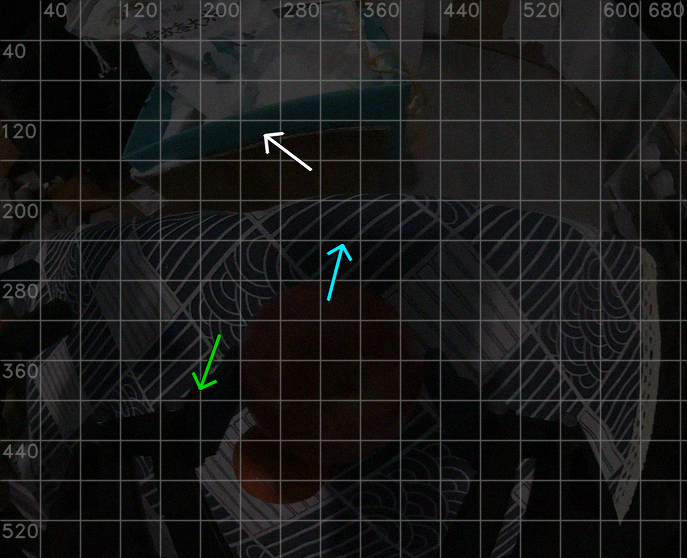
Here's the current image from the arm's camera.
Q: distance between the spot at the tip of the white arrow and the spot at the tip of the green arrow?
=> 10.3 inches.
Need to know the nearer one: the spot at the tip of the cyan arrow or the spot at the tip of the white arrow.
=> The spot at the tip of the cyan arrow.
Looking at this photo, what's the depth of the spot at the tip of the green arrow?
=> 3.0 inches.
